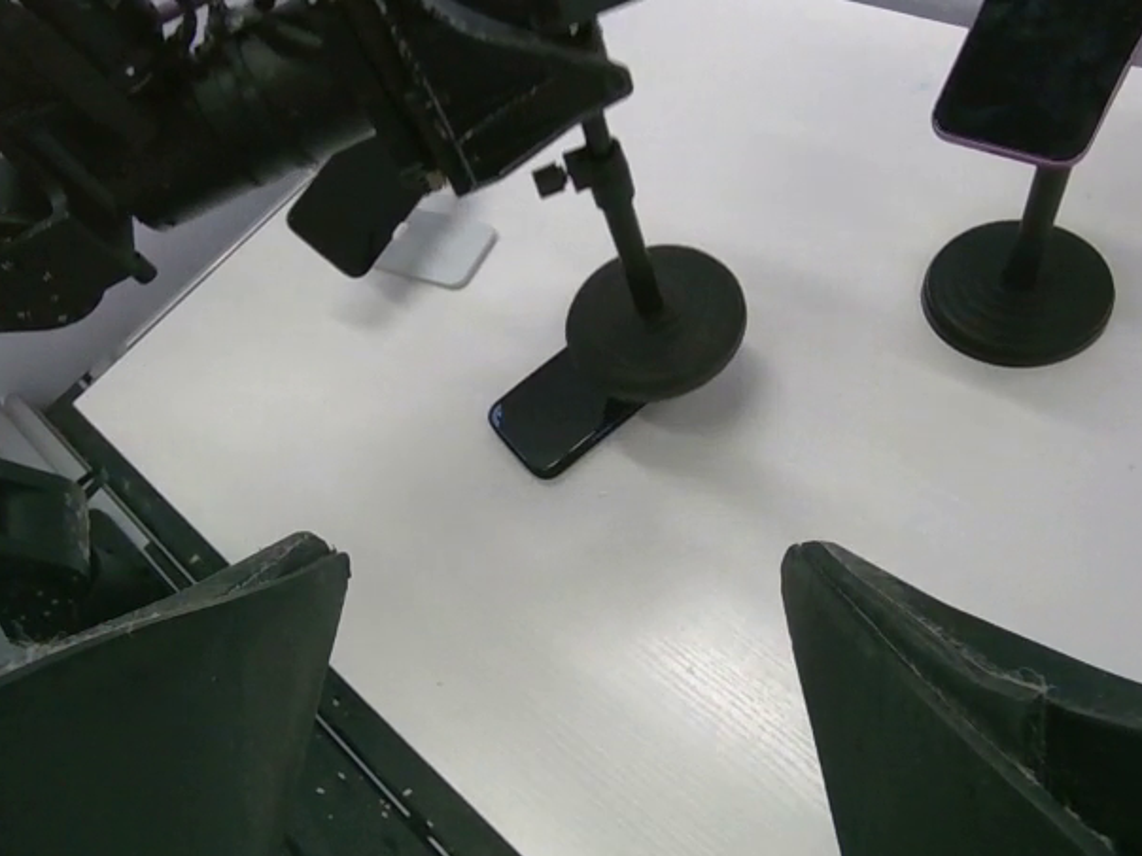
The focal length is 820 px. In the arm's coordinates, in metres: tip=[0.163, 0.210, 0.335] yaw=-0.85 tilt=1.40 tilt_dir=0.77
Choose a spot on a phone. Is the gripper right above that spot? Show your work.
Phone: pixel (554, 414)
Going straight down, the gripper lands at: (725, 790)
Error right in the image ≈ -0.095 m
Error up in the image ≈ 0.243 m
Image right, in the arm's axes = (cos(yaw), sin(yaw)) = (cos(-0.85), sin(-0.85)) = (0.660, -0.751)
Image up, in the arm's axes = (-sin(yaw), cos(yaw)) = (0.751, 0.660)
Move = error right · image right + error up · image up = -0.095 · (0.660, -0.751) + 0.243 · (0.751, 0.660) = (0.120, 0.232) m
Goal = tip + move = (0.163, 0.210) + (0.120, 0.232) = (0.283, 0.442) m
Distance to move = √(0.120² + 0.232²) = 0.261 m
Lined up (within 0.02 m)? 0.261 ≥ 0.02, so no
